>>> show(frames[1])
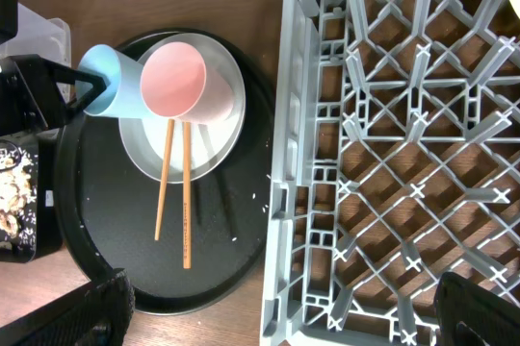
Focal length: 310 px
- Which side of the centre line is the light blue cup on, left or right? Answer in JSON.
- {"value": "left"}
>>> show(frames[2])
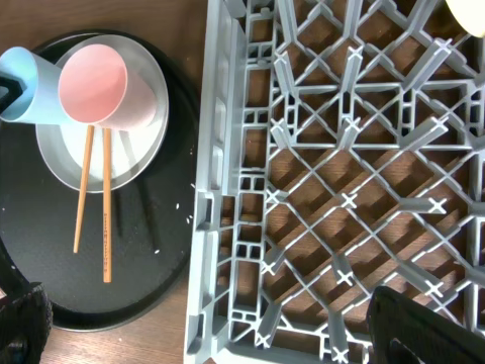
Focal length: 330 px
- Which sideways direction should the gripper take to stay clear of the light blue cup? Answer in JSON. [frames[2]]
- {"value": "right"}
